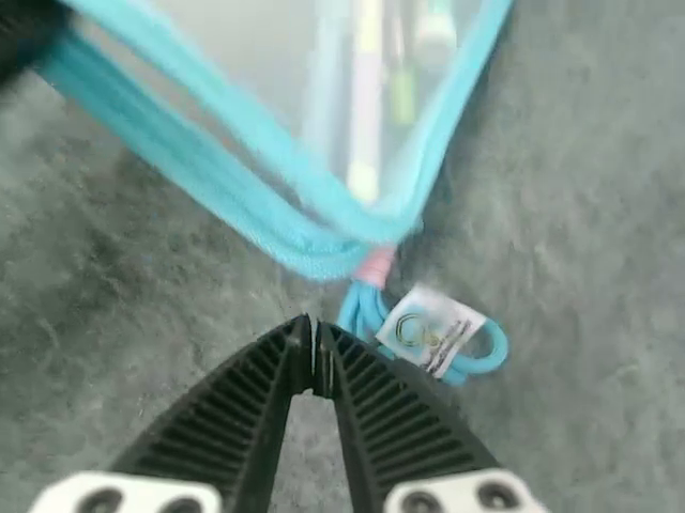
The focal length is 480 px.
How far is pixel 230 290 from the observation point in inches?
8.13

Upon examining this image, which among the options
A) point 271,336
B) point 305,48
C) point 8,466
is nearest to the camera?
point 271,336

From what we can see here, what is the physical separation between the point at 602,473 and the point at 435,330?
99mm

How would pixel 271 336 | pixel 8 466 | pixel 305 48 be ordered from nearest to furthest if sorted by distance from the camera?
1. pixel 271 336
2. pixel 8 466
3. pixel 305 48

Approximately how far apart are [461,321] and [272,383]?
13.0 cm

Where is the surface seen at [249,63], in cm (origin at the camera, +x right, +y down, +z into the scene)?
(-4.8, -9.1, 22.6)

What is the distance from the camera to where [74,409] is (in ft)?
0.620

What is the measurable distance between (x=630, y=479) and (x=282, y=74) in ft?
0.807

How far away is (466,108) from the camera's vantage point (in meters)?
0.243

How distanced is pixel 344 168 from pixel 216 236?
0.065 metres

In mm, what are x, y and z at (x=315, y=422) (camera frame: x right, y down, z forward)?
(-15, 69, 201)

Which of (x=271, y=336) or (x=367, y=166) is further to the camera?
(x=367, y=166)

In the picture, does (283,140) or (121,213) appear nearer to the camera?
(283,140)

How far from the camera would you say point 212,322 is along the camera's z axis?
203mm

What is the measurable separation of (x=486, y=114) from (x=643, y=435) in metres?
0.170

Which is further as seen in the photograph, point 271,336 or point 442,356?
point 442,356

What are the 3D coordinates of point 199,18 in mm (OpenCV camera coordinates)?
(-71, -111, 226)

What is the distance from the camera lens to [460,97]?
9.16 inches

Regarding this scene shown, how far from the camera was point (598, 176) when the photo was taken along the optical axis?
0.250m

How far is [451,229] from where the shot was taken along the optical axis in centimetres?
22.8

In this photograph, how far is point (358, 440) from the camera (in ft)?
0.300

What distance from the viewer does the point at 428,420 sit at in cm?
9.5
